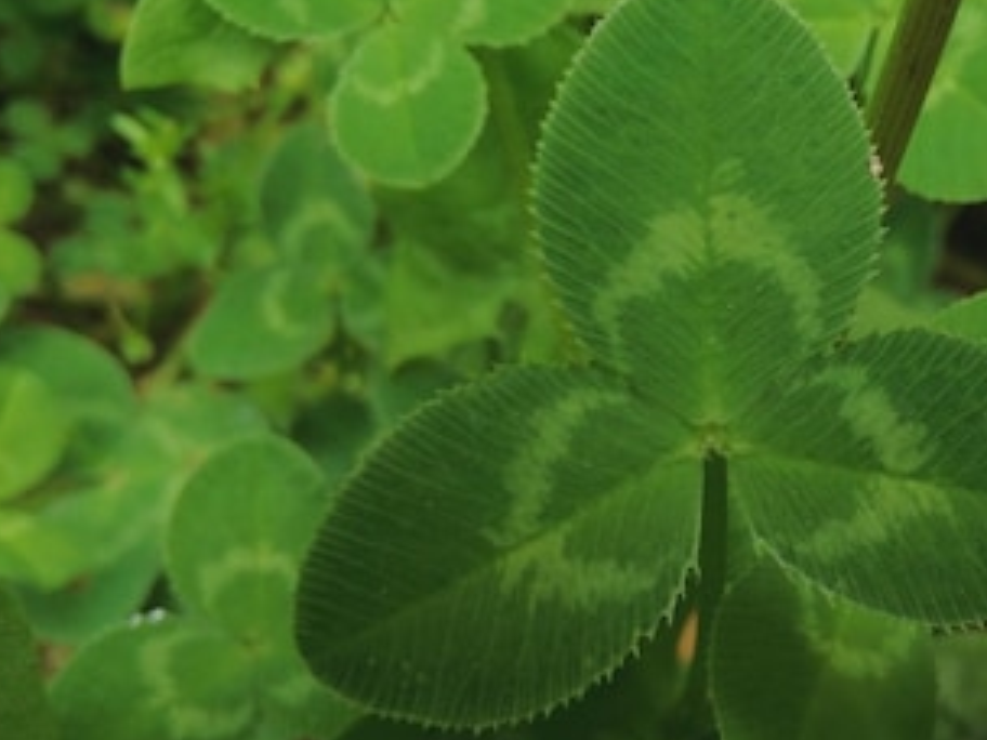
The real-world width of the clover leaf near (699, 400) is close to 3.8 centimetres.
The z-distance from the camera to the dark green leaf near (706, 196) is 14.9 centimetres.
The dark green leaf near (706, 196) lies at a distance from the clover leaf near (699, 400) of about 1.2 centimetres.
